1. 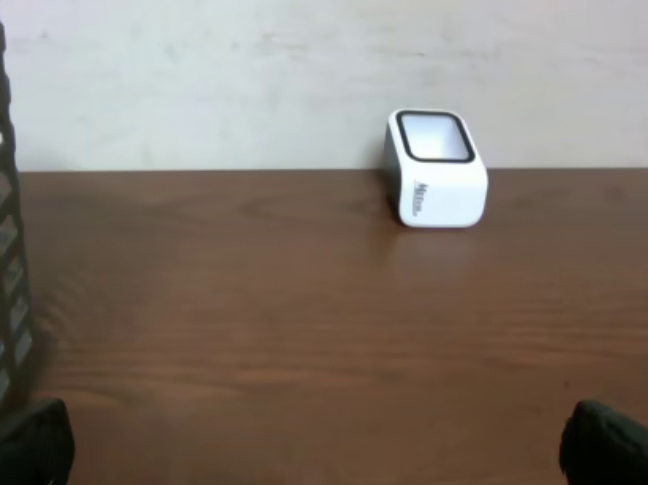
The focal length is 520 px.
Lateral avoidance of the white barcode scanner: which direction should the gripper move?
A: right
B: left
B: left

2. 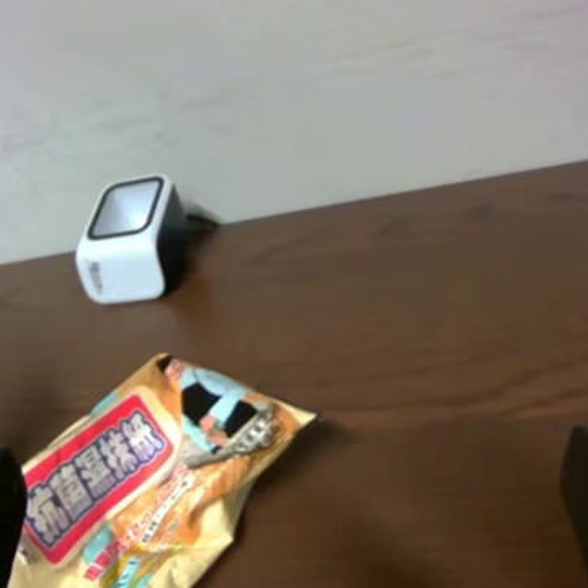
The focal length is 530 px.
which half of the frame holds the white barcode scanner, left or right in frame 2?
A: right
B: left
B: left

